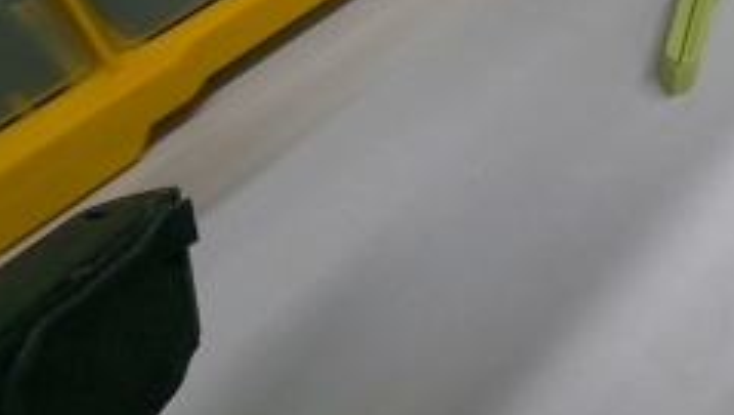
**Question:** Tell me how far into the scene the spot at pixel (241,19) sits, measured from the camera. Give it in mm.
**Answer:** 227 millimetres

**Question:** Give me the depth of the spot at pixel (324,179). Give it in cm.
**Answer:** 20.4 centimetres

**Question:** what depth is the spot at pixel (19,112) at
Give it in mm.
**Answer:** 209 millimetres

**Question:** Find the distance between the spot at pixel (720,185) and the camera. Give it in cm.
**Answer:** 17.2 centimetres

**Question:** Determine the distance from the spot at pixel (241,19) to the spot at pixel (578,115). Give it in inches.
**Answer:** 4.5 inches

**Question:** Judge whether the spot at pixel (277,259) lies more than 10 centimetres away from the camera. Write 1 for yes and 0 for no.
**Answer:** 1

